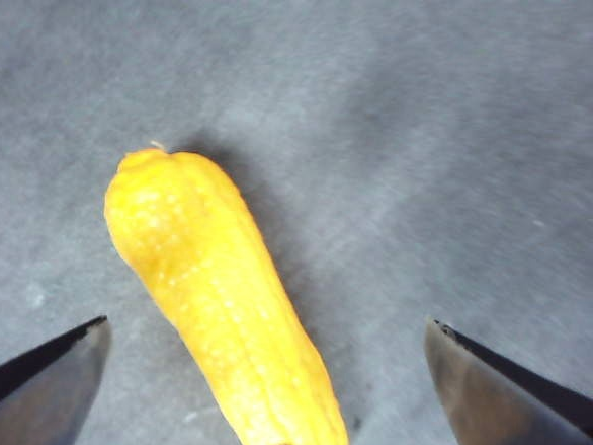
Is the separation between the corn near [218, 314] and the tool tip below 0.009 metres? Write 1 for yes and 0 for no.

0

